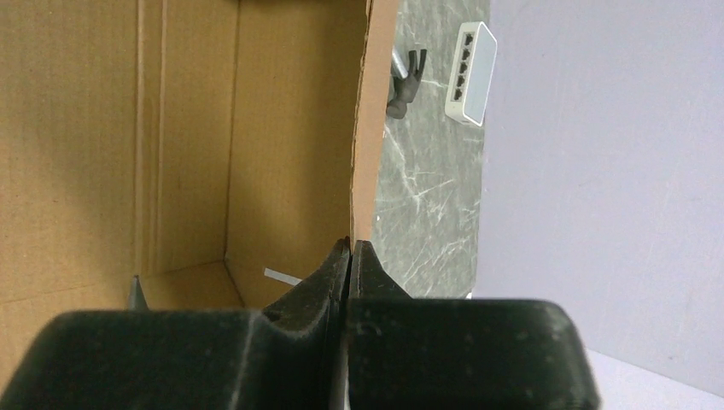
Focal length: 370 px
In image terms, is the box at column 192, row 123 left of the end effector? Yep
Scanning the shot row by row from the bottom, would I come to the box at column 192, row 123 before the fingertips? Nope
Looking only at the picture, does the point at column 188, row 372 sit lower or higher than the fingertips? Lower
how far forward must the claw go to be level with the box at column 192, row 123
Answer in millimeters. About 63mm
